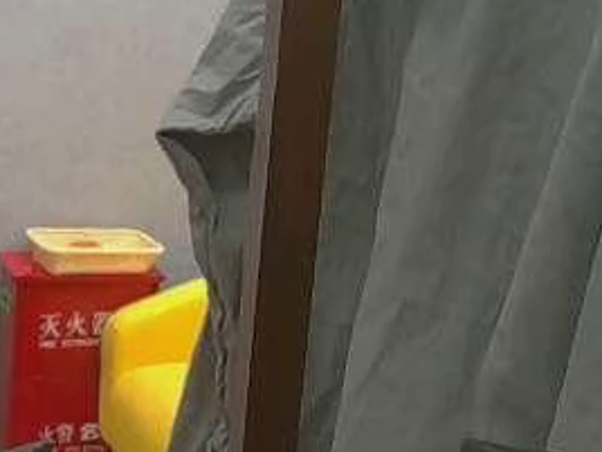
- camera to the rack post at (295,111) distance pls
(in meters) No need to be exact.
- 0.55 meters
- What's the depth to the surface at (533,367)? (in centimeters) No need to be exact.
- 38 centimeters
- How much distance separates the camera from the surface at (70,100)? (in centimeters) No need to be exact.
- 198 centimeters
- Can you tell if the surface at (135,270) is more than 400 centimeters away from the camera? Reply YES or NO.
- NO
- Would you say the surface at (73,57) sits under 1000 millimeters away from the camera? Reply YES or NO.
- NO
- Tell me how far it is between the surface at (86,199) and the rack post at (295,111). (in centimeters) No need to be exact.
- 157 centimeters
